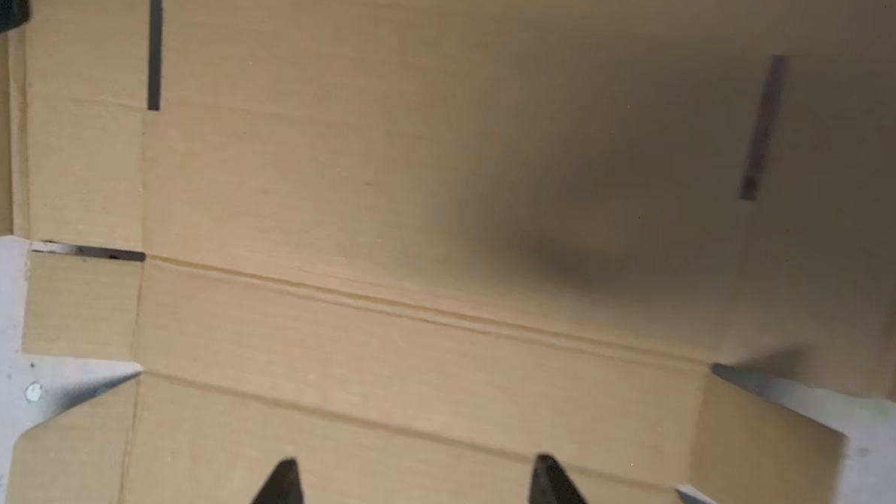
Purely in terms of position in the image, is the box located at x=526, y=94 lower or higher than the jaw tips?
higher

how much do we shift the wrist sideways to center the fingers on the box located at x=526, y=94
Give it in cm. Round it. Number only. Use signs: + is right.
+4

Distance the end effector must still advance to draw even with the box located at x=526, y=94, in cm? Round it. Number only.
10

